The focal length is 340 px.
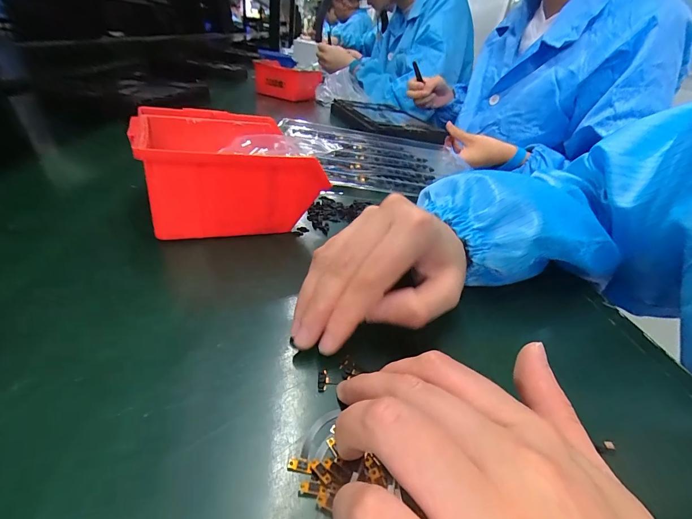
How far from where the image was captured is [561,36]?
551 mm

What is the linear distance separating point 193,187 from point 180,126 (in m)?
0.11

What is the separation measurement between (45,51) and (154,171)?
1.32m

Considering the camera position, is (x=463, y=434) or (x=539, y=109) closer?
(x=463, y=434)

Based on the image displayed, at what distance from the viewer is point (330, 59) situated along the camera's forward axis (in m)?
1.01

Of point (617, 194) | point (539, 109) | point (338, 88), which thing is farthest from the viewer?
point (338, 88)

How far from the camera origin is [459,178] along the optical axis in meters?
0.25

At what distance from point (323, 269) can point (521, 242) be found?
0.13 metres

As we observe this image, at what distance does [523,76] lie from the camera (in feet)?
2.06

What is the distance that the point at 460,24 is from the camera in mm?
869

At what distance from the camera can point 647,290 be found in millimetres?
269

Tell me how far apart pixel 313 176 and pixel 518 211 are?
0.14 m

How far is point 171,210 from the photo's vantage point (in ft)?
0.75

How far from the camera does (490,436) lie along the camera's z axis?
98 mm

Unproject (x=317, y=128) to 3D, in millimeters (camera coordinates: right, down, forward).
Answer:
(-43, -198, 511)

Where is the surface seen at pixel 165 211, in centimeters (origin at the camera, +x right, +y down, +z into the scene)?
(-12.2, -3.2, 22.9)

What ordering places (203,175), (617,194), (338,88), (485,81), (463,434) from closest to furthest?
(463,434) → (203,175) → (617,194) → (485,81) → (338,88)

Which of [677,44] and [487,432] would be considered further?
[677,44]

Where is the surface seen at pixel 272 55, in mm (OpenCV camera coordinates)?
(-236, -658, 1092)

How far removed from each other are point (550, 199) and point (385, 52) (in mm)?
1035

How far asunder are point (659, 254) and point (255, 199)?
0.30 metres

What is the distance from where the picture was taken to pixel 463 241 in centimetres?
22.0
